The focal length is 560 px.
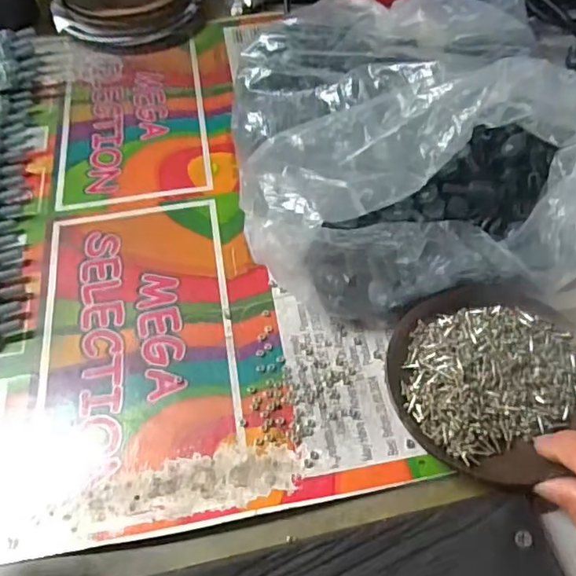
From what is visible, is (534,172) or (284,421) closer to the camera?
(284,421)

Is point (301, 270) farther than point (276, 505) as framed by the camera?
Yes

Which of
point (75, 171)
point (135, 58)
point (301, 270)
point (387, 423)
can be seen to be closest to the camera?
point (387, 423)

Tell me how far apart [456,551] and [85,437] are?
195 millimetres

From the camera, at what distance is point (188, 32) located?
52.9cm

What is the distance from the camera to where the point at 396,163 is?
1.193 feet

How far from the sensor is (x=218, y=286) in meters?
0.356

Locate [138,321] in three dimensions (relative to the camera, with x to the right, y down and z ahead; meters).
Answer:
(-0.088, 0.021, 0.343)

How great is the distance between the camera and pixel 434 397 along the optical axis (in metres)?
0.277

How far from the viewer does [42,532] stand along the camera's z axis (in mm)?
263

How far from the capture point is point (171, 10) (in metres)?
0.537

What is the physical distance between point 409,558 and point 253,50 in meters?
0.371

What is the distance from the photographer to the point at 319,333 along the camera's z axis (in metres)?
0.329

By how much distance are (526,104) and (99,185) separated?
0.296 meters

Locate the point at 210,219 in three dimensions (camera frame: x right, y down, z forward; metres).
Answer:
(-0.052, -0.045, 0.391)

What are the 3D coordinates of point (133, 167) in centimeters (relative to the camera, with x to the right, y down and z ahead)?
(-11.2, -8.7, 43.1)

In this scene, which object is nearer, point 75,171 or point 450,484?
point 450,484

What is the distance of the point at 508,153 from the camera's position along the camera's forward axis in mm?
390

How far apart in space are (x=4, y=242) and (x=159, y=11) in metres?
0.277

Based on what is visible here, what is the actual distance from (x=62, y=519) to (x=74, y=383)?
77mm

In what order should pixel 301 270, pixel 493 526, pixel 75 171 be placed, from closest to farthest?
pixel 493 526
pixel 301 270
pixel 75 171

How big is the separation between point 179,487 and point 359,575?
9.7 cm

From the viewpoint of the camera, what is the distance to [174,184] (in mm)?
415
